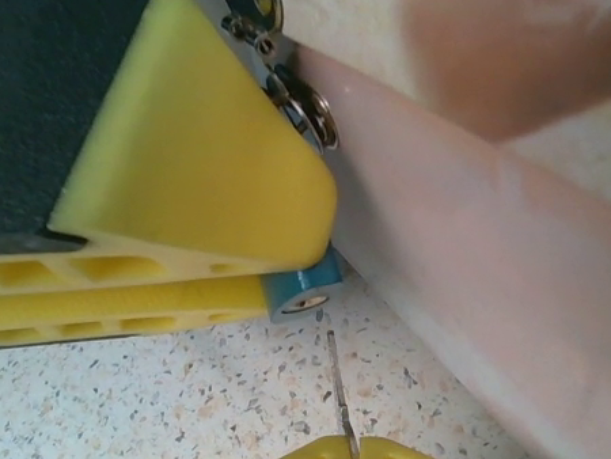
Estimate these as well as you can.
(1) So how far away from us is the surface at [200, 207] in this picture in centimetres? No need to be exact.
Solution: 7 cm
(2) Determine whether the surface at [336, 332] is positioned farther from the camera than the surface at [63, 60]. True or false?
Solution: true
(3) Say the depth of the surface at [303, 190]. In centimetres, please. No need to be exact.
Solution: 9 cm
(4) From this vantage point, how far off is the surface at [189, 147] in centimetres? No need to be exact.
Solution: 7 cm
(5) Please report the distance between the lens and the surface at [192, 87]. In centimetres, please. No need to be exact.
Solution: 7 cm
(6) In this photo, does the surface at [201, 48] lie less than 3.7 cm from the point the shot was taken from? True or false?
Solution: false
